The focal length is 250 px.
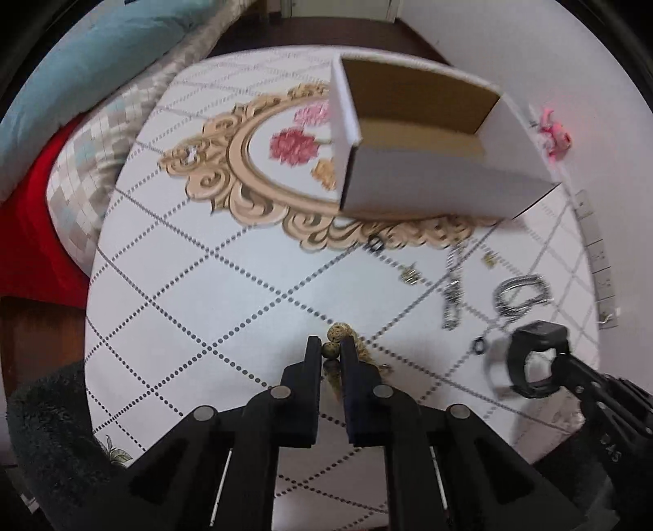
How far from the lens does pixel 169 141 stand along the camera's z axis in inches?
7.50

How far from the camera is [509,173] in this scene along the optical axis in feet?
0.408

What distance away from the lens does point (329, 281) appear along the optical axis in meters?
0.165

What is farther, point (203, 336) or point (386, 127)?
point (386, 127)

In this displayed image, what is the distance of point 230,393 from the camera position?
0.141m

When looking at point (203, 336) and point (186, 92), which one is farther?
point (186, 92)

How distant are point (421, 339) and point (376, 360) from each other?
3.4 cm

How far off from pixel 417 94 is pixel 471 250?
0.500 feet

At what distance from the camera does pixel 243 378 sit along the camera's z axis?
0.474 feet

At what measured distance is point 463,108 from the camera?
18.5 cm

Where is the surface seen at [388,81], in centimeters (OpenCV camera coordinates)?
(5.2, -17.1, 16.5)

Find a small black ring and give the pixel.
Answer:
(375, 244)

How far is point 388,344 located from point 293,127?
20.0 centimetres

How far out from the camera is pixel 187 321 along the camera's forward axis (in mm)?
150

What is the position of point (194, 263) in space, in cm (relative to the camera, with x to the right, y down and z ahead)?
(-9.6, -1.0, 16.1)

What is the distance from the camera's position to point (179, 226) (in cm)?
16.8

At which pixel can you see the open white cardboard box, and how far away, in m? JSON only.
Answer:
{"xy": [429, 179], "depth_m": 0.139}

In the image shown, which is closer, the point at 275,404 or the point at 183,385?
the point at 275,404

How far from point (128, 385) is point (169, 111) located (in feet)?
0.959
